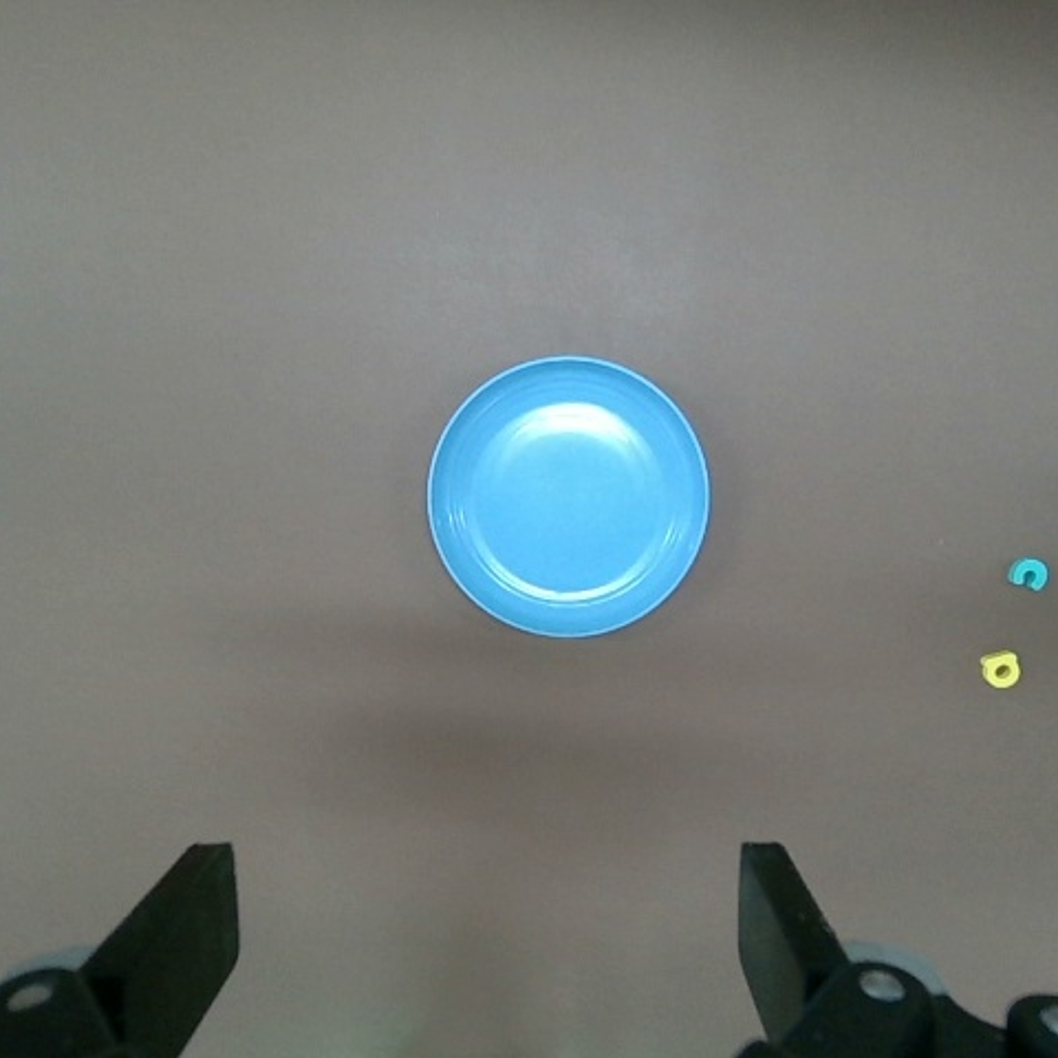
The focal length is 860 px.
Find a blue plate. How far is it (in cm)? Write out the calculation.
Position in the image: (569, 479)
Edge pixels: (428, 497), (708, 497)
Size in pixels = 708 - 428 = 280 px
Real size ≈ 19.6 cm
Distance from the camera = focal length · real size / size in pixels = 860 · 19.6 / 280 = 60.2 cm
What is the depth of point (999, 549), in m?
0.63
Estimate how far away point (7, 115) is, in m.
0.59
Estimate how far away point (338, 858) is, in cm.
66.1
